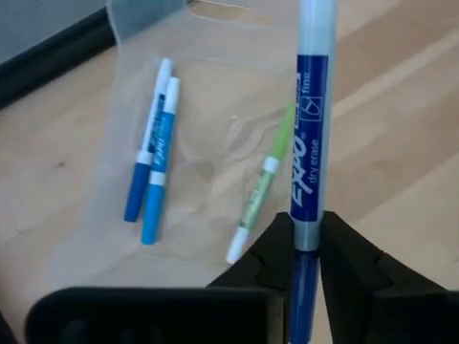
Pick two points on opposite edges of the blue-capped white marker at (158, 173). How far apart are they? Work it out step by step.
Actual size ≈ 13.7 cm
Opposite edges: (149, 243), (171, 78)
Apparent size = √((171 − 149)² + (243 − 78)²) = 166 px
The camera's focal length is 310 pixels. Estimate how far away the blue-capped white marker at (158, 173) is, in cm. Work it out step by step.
Distance = focal length × actual size / apparent size = 310 × 13.7 / 166 = 25.6 cm
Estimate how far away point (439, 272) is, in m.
0.255
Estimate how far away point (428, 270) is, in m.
0.255
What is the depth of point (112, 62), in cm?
26.4
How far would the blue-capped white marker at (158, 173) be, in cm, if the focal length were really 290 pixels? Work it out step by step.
Distance = focal length × actual size / apparent size = 290 × 13.7 / 166 = 23.9 cm
